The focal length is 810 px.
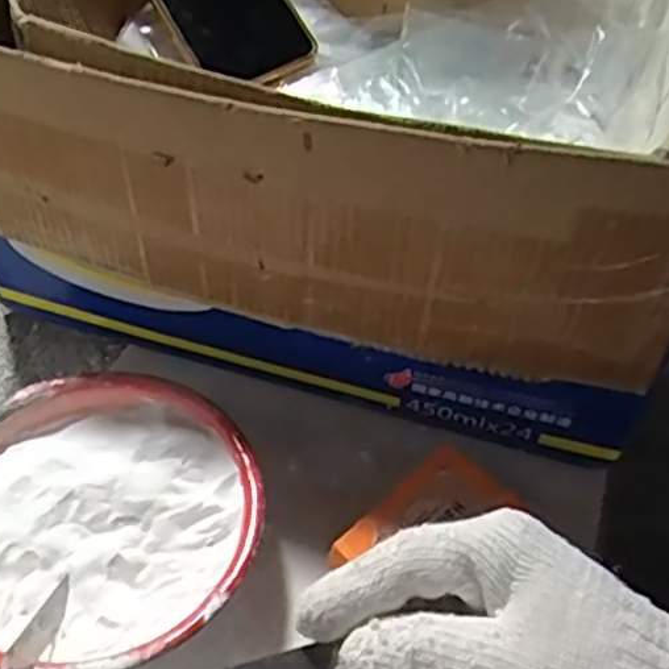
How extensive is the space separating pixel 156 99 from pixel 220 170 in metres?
0.044

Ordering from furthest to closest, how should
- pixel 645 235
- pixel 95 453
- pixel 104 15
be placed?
1. pixel 104 15
2. pixel 95 453
3. pixel 645 235

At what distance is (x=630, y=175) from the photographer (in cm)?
34.1

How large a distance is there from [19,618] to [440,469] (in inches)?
8.83

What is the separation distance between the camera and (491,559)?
0.931 feet

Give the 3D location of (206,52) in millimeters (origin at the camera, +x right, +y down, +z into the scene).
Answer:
(-81, -176, 506)

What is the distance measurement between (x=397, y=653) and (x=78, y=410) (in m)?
0.243

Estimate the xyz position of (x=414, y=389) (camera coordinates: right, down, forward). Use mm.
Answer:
(46, 32, 471)

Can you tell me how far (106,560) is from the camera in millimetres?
392

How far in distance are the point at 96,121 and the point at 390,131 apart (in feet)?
0.475

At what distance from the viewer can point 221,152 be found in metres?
0.376

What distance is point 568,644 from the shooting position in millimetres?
264

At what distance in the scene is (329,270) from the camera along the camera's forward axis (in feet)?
1.351

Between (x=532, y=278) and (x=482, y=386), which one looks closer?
(x=532, y=278)

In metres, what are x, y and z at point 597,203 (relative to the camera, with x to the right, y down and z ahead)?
(0.109, -0.055, 0.349)

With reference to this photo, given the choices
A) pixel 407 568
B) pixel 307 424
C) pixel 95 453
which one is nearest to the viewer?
pixel 407 568

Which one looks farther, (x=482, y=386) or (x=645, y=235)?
(x=482, y=386)

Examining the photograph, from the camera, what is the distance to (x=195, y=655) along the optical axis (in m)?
0.387

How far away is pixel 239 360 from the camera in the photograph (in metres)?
0.498

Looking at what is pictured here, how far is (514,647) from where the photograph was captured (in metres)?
0.267

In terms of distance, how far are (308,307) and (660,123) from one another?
0.202 meters

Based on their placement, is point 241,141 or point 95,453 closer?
point 241,141

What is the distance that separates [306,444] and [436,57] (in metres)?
0.263
